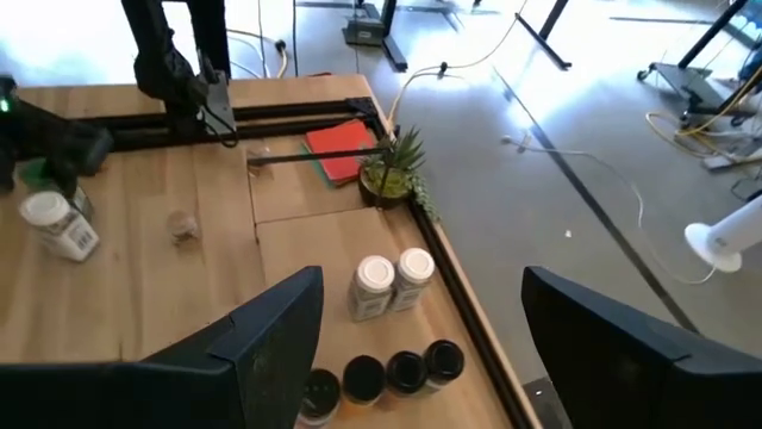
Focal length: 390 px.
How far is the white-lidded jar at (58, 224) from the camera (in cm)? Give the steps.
True size ≈ 10.7 cm
Opposite edges: (29, 195), (89, 255)
Size in pixels = √((89 − 29)² + (255 − 195)²) = 85 px
Depth = focal length × true size ÷ size in pixels = 390 × 10.7 ÷ 85 = 49.1 cm
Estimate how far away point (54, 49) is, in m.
1.746
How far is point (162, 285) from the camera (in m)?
0.555
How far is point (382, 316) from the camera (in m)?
0.549
